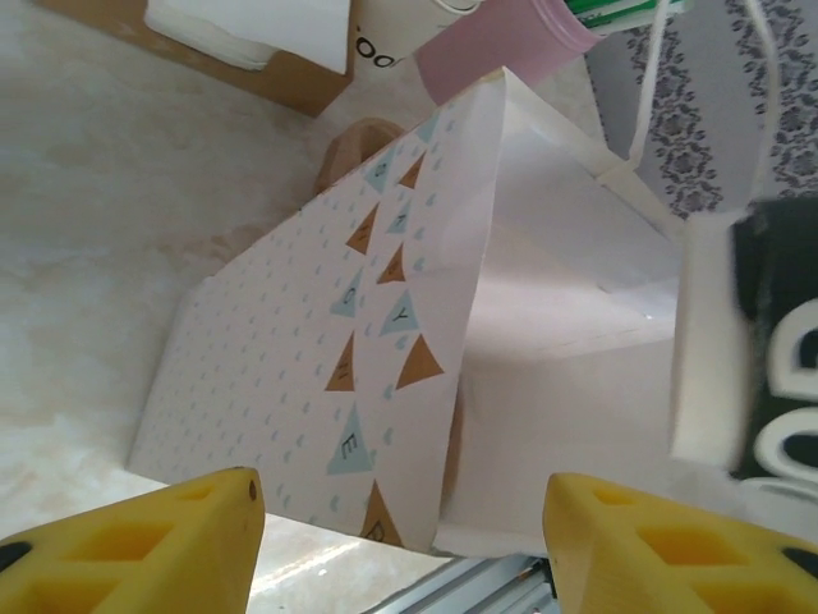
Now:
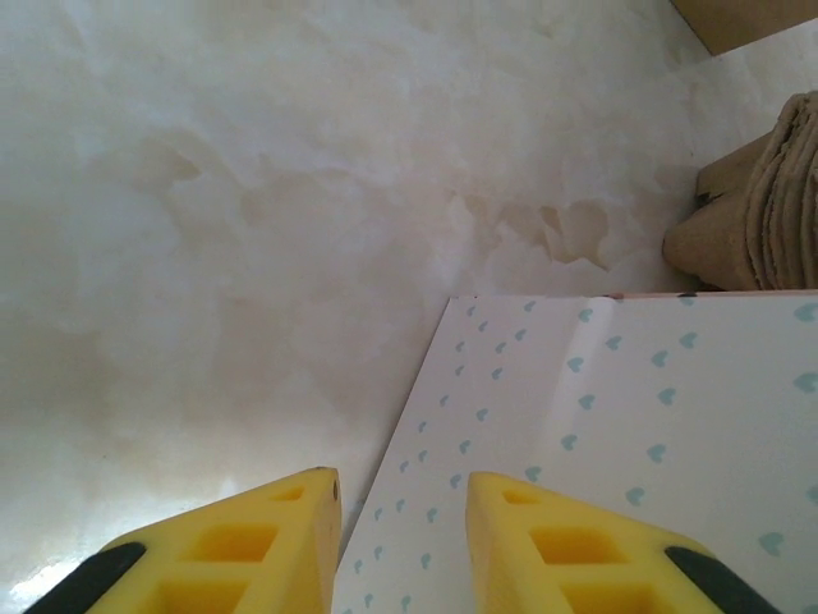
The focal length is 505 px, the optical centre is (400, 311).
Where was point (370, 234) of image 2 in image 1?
[103, 281]
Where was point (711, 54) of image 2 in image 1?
[313, 117]
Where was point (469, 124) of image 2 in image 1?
[147, 210]
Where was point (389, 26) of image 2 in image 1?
[81, 178]
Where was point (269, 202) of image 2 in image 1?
[39, 281]
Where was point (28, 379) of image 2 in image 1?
out of view
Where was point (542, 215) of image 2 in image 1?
[213, 241]
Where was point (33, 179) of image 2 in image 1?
out of view
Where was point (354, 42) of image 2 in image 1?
[63, 193]
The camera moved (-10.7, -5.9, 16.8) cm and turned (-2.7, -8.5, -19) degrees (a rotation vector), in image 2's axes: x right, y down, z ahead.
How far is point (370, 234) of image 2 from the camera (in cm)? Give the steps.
Match in image 1: (103, 281)
Lens distortion: small
With the camera's turn undone = (103, 281) rotated by (2.7, 8.5, 19) degrees = (221, 183)
Shift in x = 221 - 370 = -149 px
Pixels from centre = 221 - 400 = -179 px
Depth = (focal length × move right - pixels from centre × move ahead) / shift = (505 × (-10.7) - (-179) × 16.8) / (-149) = (-5403.5 - (-3007.2)) / (-149) = -2396.3 / (-149) = 16.1 cm
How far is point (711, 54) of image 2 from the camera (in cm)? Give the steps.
Match in image 1: (313, 117)
Lens distortion: small
With the camera's turn undone = (313, 117) rotated by (2.7, 8.5, 19) degrees = (459, 85)
Shift in x = 459 - 711 = -252 px
Pixels from centre = 459 - 400 = 59 px
Depth = (focal length × move right - pixels from centre × move ahead) / shift = (505 × (-10.7) - 59 × 16.8) / (-252) = (-5403.5 - 991.2) / (-252) = -6394.7 / (-252) = 25.4 cm
